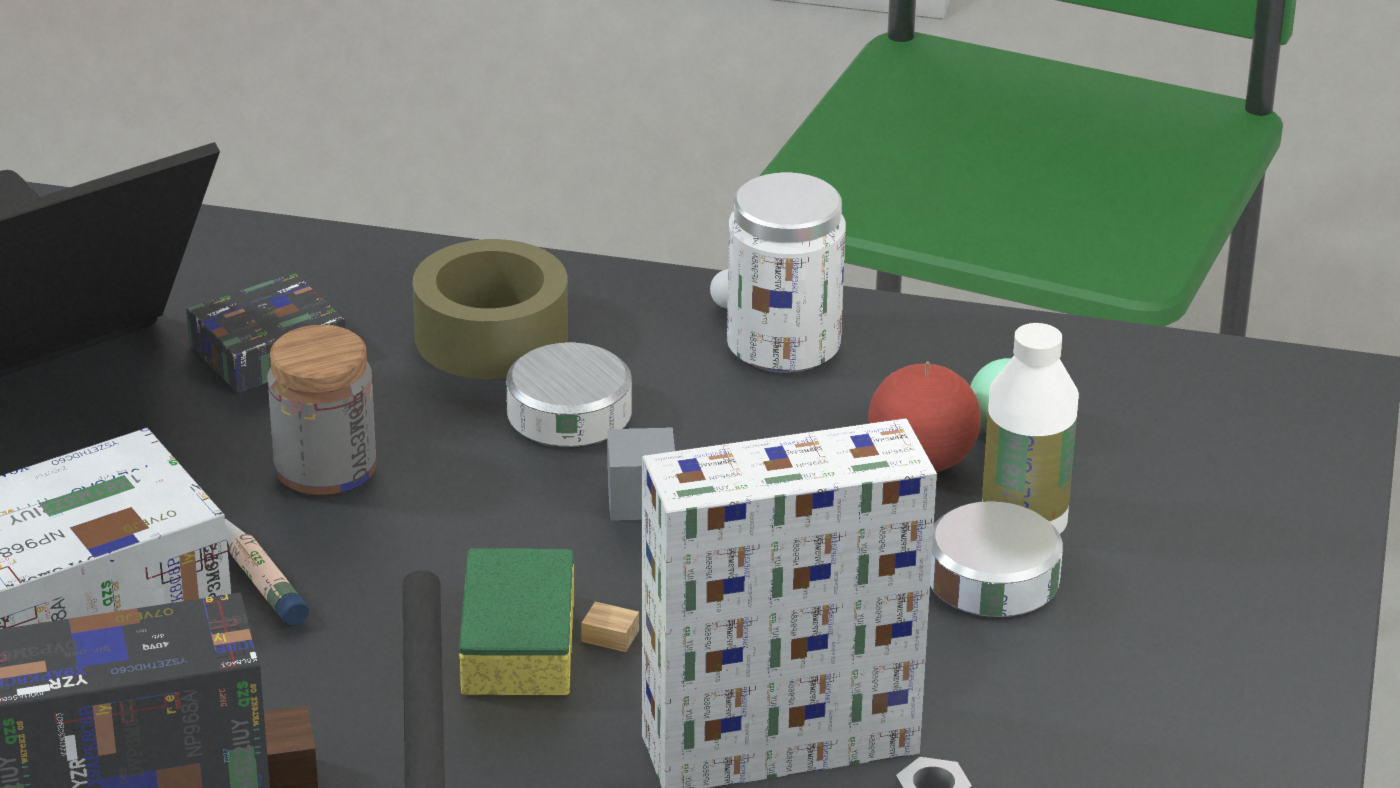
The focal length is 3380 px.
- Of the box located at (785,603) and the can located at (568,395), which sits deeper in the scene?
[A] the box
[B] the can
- [B] the can
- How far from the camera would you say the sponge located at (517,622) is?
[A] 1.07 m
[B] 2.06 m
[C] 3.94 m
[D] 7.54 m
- [B] 2.06 m
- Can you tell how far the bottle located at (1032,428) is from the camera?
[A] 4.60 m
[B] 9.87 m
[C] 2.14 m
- [C] 2.14 m
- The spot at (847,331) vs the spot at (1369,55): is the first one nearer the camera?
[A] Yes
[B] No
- [A] Yes
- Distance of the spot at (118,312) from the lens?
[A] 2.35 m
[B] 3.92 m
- [A] 2.35 m
